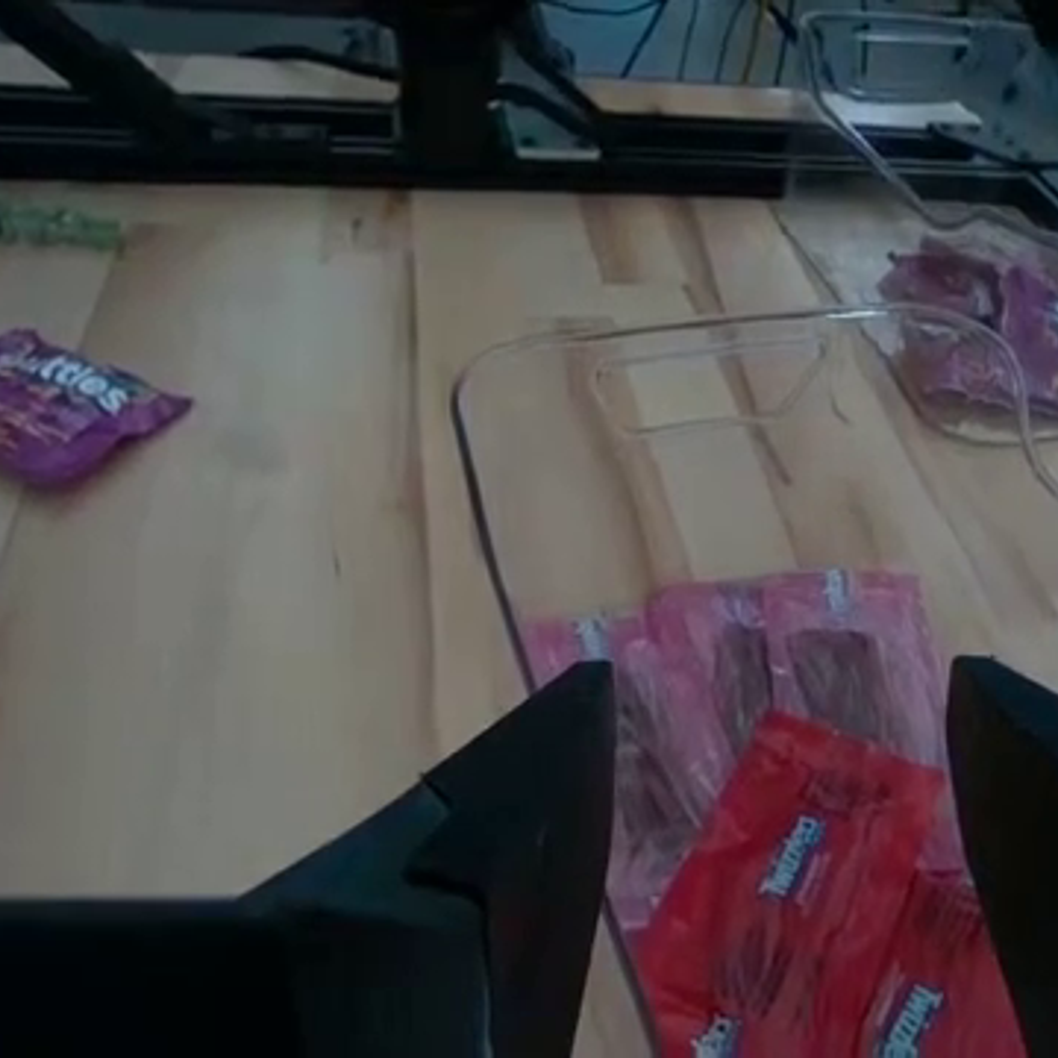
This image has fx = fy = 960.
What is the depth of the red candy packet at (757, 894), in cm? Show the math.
Actual span ≈ 5.4 cm
Edge pixels: (684, 865), (885, 947)
Span in pixels = √((885 − 684)² + (947 − 865)²) = 217 px
Depth = focal length × actual span / span in pixels = 960 × 5.4 / 217 = 23.9 cm
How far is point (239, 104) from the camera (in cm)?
53.4
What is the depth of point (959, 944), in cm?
23.9
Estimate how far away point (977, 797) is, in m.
0.091
